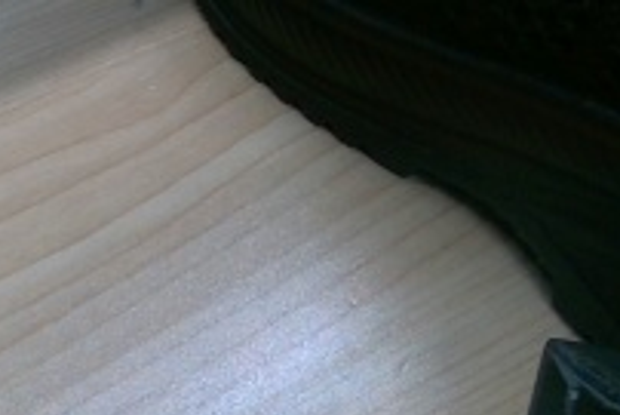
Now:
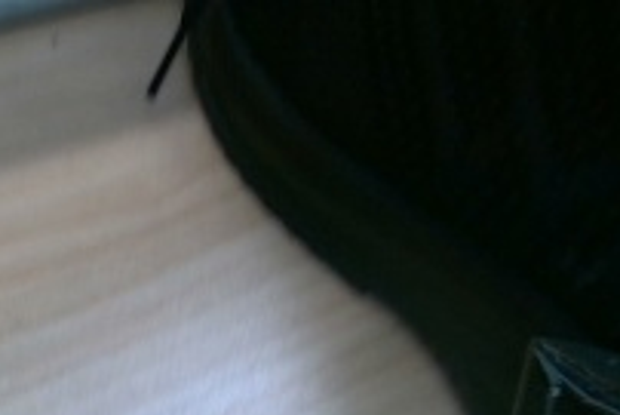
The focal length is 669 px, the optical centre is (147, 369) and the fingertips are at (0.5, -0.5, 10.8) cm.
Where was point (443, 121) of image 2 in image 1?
out of view
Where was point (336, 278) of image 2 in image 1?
[368, 163]
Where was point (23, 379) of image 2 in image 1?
[31, 318]
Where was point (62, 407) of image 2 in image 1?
[78, 341]
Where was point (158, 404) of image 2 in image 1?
[185, 324]
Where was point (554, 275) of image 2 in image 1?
out of view
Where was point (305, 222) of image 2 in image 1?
[325, 106]
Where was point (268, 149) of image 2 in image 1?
[275, 24]
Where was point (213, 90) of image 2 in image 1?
out of view
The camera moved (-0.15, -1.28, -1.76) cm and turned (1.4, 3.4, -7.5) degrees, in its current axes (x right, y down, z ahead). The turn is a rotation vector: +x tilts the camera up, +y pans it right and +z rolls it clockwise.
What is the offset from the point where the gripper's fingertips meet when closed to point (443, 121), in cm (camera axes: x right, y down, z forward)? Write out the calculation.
In image 1: out of view, so can't triangulate
Estimated depth: about 12.6 cm
Right of the camera = (x - centre x) * depth / focal length = (443 - 147) * 12.6 / 669 = 5.6 cm
Down from the camera = (y - centre y) * depth / focal length = (121 - 369) * 12.6 / 669 = -4.7 cm
From the fingertips = (right, down, depth) - fingertips = (5.6, -4.7, 12.6) - (0.5, -0.5, 10.8) = (5.1, -4.2, 1.8) cm
Would the fingertips close on that exact spot? no
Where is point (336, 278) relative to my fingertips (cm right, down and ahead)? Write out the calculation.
In image 1: (368, 163)
Lens distortion: small
Without the rotation = (368, 163) rotated by (-1.4, -3.4, 7.5) degrees = (347, 212)
Shift in y = 212 - 278 = -66 px
Pixels from centre = 212 - 369 = -157 px
Depth = (focal length * move down - pixels from centre * move ahead) / shift = (669 * (-1.28) - (-157) * (-1.76)) / (-66) = (-856.32 - 276.32) / (-66) = -1132.64 / (-66) = 17.2 cm
Right of the camera = (x - centre x) * depth / focal length = (336 - 147) * 17.2 / 669 = 4.9 cm
Down from the camera = (y - centre y) * depth / focal length = (278 - 369) * 17.2 / 669 = -2.3 cm
From the fingertips = (right, down, depth) - fingertips = (4.9, -2.3, 17.2) - (0.5, -0.5, 10.8) = (4.4, -1.8, 6.4) cm
Would the fingertips close on that exact spot? no
